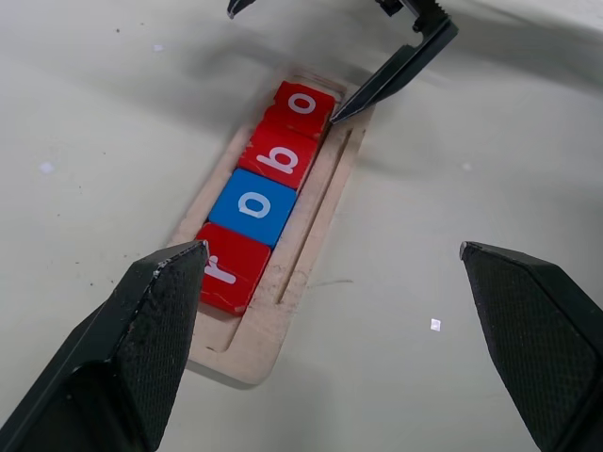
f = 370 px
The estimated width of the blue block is 1.2 in.
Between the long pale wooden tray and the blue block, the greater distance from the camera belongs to the blue block.
